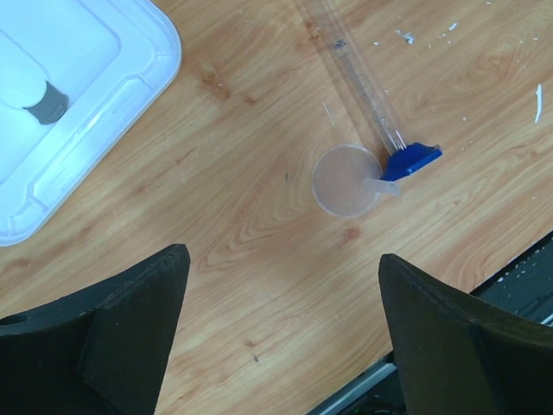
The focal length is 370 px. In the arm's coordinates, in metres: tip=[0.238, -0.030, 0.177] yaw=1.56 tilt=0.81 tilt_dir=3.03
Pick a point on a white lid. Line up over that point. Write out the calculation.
White lid: at (11, 56)
Going straight down, the gripper lands at: (264, 218)
Gap right in the image ≈ -0.191 m
Gap up in the image ≈ 0.121 m
Image right, in the arm's axes = (cos(yaw), sin(yaw)) = (cos(1.56), sin(1.56)) = (0.011, 1.000)
Image up, in the arm's axes = (-sin(yaw), cos(yaw)) = (-1.000, 0.011)
Move = gap right * image right + gap up * image up = -0.191 * (0.011, 1.000) + 0.121 * (-1.000, 0.011) = (-0.123, -0.190) m
Goal = tip + move = (0.238, -0.030) + (-0.123, -0.190) = (0.115, -0.220) m
Distance to move = sqrt((-0.123)^2 + (-0.190)^2) = 0.226 m
Lined up before the move (within 0.02 m)? 0.226 >= 0.02, so no
